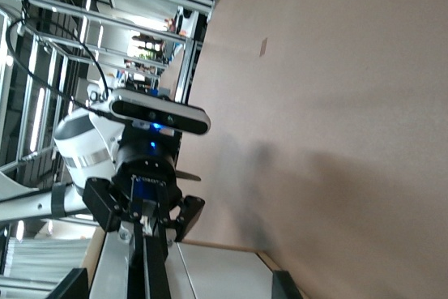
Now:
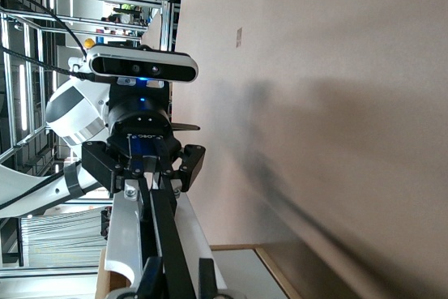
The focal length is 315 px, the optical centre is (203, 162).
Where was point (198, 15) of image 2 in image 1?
[222, 40]
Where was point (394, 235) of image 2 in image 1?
[435, 199]
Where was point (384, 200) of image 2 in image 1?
[423, 164]
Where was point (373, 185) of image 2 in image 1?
[409, 151]
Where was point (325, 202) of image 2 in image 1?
[349, 183]
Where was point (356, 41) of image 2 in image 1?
[393, 16]
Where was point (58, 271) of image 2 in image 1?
[39, 287]
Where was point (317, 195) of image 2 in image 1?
[340, 178]
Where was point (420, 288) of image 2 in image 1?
out of view
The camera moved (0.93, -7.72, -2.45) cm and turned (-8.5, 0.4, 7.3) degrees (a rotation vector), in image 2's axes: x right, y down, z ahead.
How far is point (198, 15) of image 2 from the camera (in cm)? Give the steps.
Match in image 1: (222, 40)
Lens distortion: small
With the camera's turn undone = (222, 40) rotated by (8.5, -0.4, -7.3) degrees = (201, -19)
Parallax in y = -19 - 15 = -34 px
Pixels from centre = -19 - 162 = -181 px
Depth = (focal length * move down - pixels from centre * move ahead) / parallax = (315 * (-7.72) - (-181) * (-2.45)) / (-34) = (-2431.8 - 443.45) / (-34) = -2875.25 / (-34) = 84.6 cm
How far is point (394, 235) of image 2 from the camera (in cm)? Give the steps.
Match in image 1: (435, 199)
Lens distortion: small
With the camera's turn undone = (435, 199) rotated by (8.5, -0.4, -7.3) degrees = (432, 123)
Parallax in y = 123 - 235 = -112 px
Pixels from centre = 123 - 162 = -39 px
Depth = (focal length * move down - pixels from centre * move ahead) / parallax = (315 * (-7.72) - (-39) * (-2.45)) / (-112) = (-2431.8 - 95.55) / (-112) = -2527.35 / (-112) = 22.6 cm
